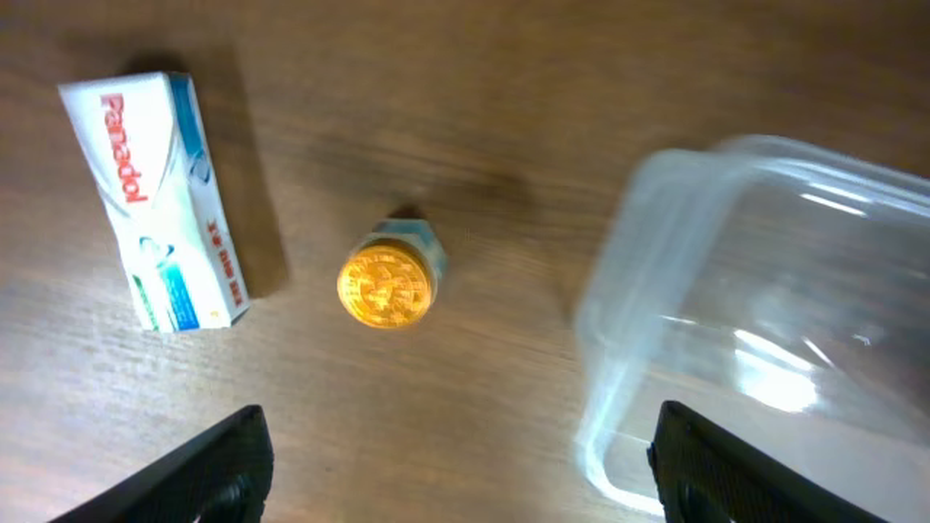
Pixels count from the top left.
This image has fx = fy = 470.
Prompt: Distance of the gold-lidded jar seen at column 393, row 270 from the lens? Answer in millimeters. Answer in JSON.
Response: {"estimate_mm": 198}

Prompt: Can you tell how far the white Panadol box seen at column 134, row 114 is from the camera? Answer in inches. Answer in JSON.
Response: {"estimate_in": 8.1}

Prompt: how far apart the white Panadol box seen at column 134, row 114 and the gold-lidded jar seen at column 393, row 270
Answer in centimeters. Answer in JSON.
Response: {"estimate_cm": 13.6}

